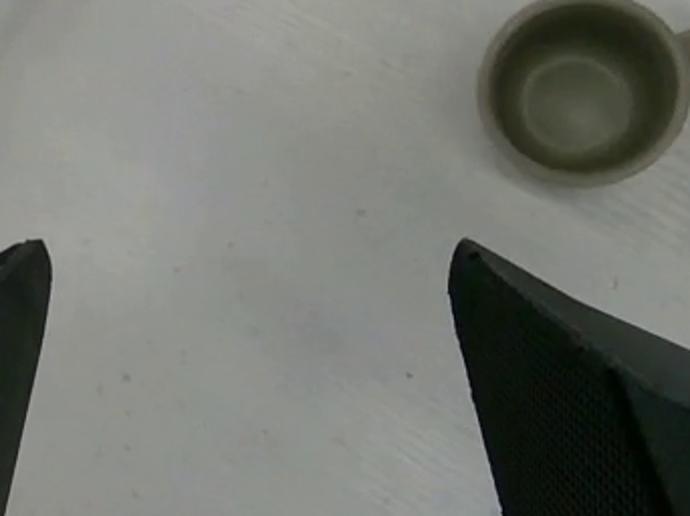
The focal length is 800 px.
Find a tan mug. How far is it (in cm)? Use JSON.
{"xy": [588, 79], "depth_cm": 30.4}
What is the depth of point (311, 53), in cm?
35.0
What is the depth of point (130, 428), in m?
0.364
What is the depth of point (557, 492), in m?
0.095
